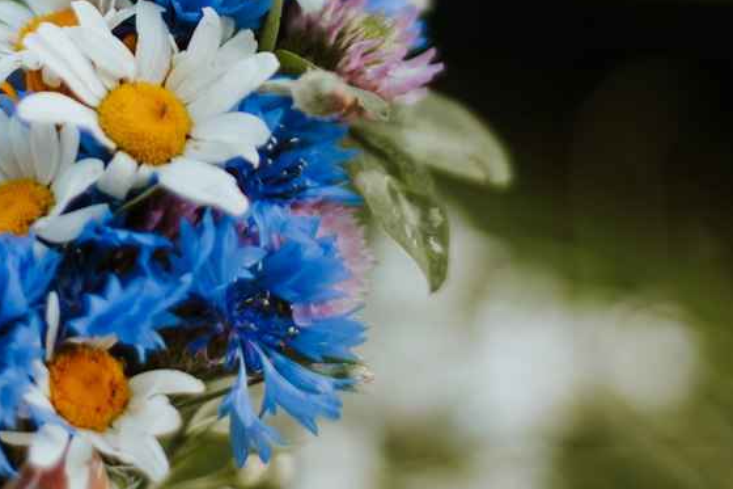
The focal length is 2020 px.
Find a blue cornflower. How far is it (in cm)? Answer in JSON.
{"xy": [267, 321], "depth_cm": 34.3}
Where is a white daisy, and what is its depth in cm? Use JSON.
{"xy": [156, 101], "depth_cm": 34.5}
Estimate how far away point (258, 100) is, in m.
0.351
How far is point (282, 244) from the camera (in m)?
0.341
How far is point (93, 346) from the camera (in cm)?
33.7
